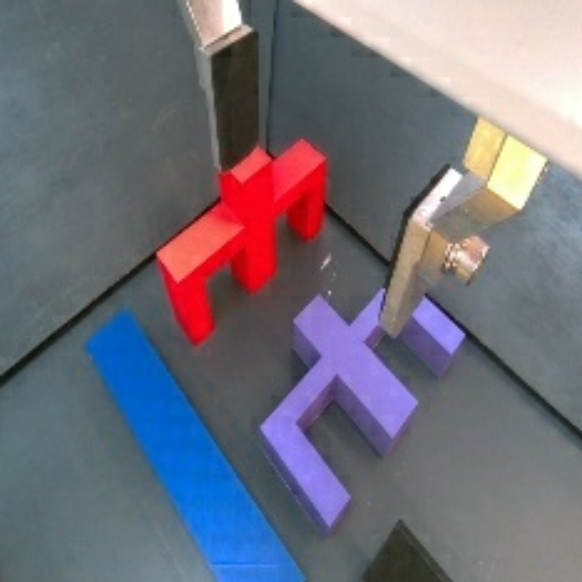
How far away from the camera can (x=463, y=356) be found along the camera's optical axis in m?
0.33

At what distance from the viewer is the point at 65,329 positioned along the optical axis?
33.9cm

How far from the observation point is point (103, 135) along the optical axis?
0.34 metres

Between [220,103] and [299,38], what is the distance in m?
0.30

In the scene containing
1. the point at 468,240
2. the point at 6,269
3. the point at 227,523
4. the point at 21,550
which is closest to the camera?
the point at 468,240

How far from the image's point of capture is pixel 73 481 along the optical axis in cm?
27.9

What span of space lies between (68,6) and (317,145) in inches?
9.49

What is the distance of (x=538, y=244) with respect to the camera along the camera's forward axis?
12.11 inches

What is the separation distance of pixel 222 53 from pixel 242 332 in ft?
0.69

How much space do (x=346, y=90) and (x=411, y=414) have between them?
9.70 inches

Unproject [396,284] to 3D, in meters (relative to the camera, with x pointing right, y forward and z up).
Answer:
(0.036, 0.135, 0.002)

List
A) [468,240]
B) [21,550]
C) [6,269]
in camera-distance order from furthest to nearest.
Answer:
1. [6,269]
2. [21,550]
3. [468,240]

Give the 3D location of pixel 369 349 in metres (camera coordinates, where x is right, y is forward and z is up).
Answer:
(0.060, 0.299, -0.034)

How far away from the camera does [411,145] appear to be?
0.36m

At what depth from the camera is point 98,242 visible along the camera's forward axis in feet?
1.13

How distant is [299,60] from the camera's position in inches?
16.64

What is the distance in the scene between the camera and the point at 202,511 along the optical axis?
23.7 centimetres

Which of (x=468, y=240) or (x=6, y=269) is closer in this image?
(x=468, y=240)

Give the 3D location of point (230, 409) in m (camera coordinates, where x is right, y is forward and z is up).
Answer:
(-0.048, 0.307, -0.070)

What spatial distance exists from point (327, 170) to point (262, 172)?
0.13 meters

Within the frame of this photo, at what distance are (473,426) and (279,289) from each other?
0.597 feet

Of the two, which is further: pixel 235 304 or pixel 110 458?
pixel 235 304

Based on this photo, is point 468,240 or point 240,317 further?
point 240,317
